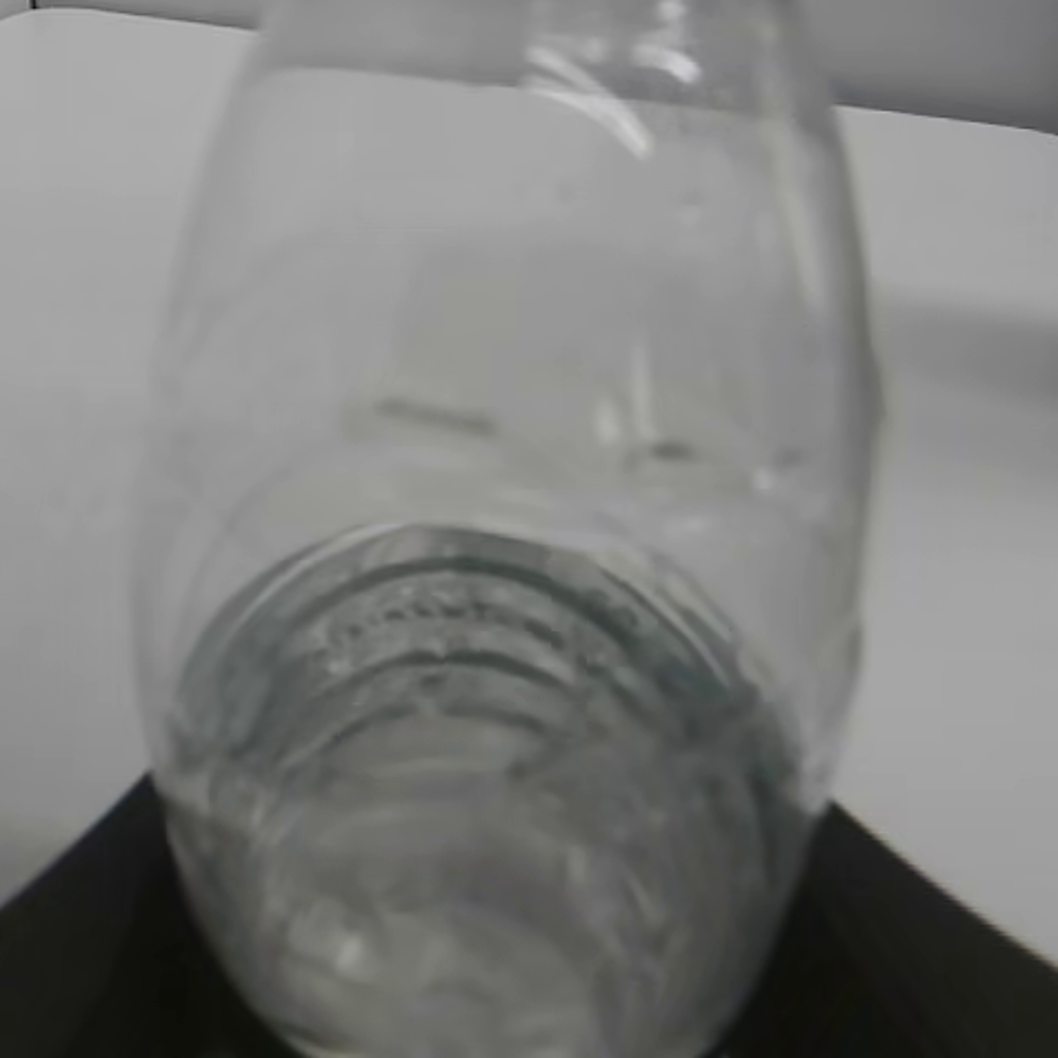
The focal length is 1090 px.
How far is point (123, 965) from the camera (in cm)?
7.6
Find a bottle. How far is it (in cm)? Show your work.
Location: (505, 490)
Endpoints: (138, 524), (863, 524)
Size in the image = 863 - 138 = 725 px
Real size ≈ 17.5 cm
Distance from the camera = focal length * real size / size in the image = 1090 * 17.5 / 725 = 26.3 cm
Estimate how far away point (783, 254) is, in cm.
39.6
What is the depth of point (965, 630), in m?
0.245
